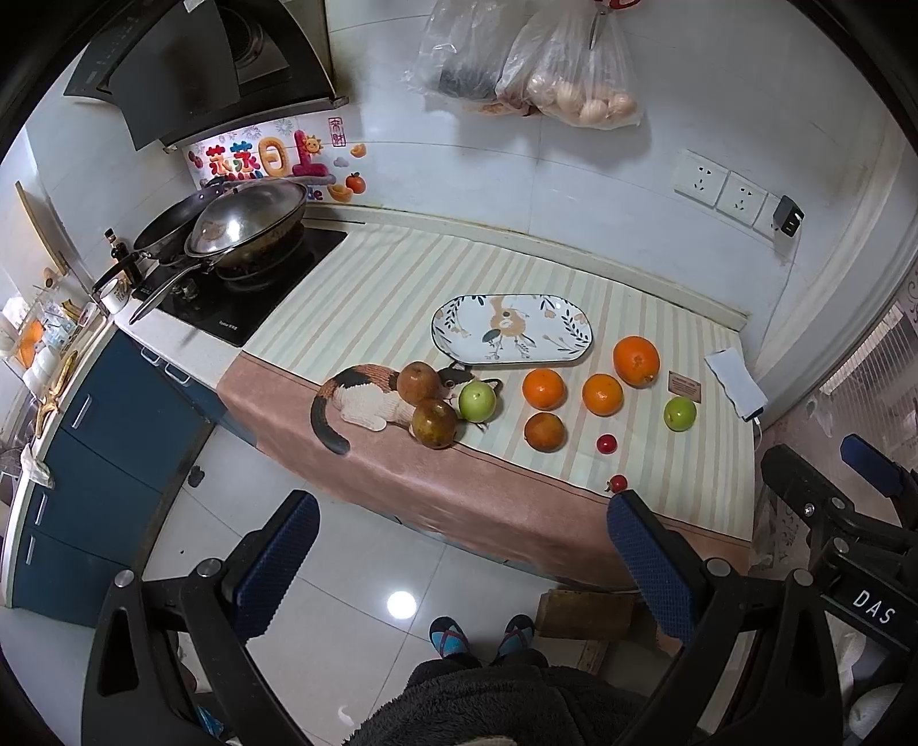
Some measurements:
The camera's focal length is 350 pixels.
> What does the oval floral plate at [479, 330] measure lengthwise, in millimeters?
280mm.
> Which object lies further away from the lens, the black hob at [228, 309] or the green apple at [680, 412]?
The black hob.
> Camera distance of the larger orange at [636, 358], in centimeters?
50.8cm.
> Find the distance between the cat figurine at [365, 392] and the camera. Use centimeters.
54.9cm.
